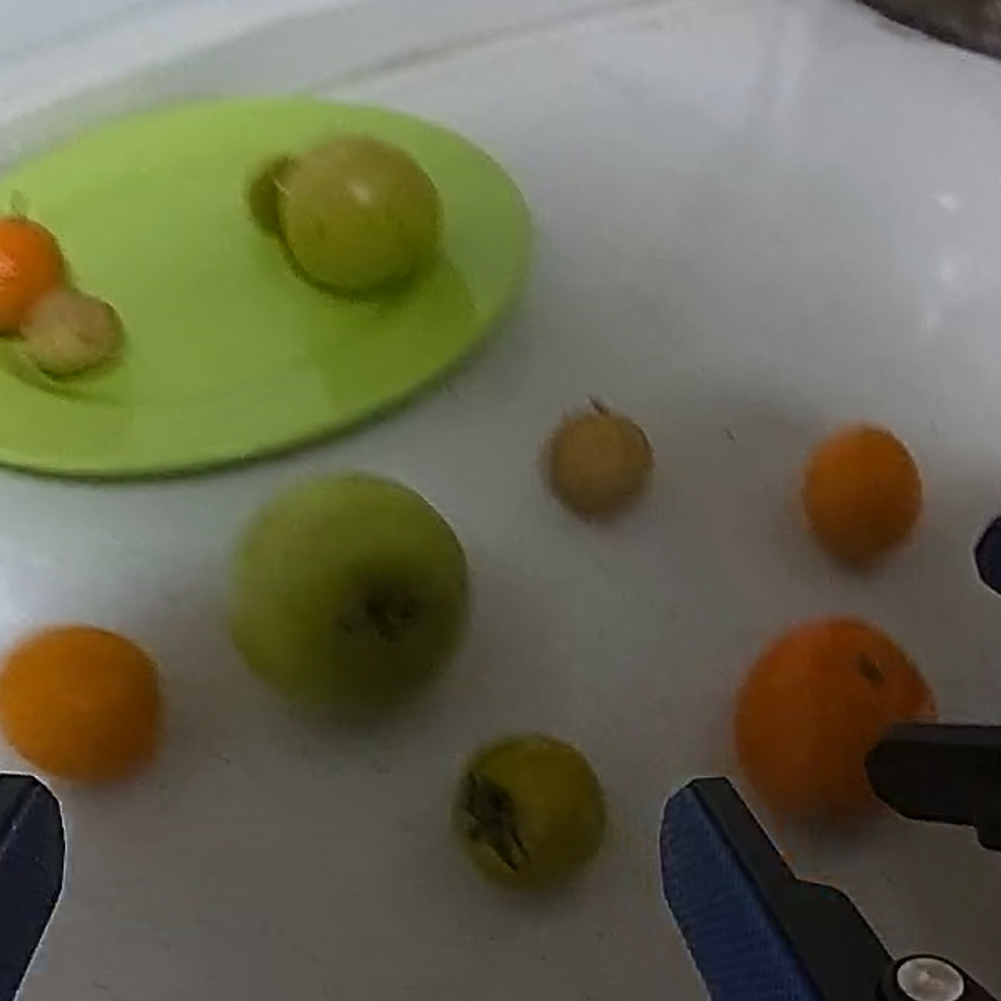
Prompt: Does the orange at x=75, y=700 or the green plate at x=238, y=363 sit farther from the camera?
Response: the green plate

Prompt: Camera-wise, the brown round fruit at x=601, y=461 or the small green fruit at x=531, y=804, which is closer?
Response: the small green fruit

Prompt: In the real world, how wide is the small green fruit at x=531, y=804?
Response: around 2.7 centimeters

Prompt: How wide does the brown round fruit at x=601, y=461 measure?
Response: around 2.7 centimeters

